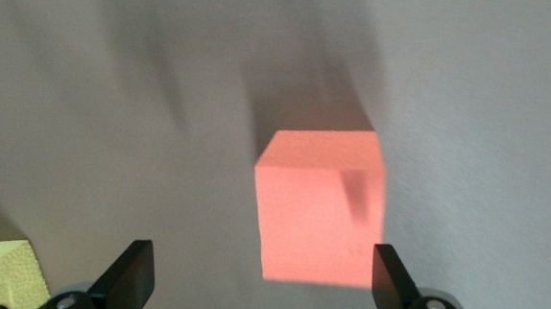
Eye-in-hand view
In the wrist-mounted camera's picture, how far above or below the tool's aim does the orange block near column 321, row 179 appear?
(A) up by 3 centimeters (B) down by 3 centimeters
(A)
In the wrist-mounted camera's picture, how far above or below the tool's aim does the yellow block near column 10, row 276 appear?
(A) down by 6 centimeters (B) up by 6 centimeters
(A)
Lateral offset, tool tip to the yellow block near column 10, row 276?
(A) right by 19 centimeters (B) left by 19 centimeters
(B)
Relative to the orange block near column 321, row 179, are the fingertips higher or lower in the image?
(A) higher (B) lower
(B)
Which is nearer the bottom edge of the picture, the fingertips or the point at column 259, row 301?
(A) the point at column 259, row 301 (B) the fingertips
(A)
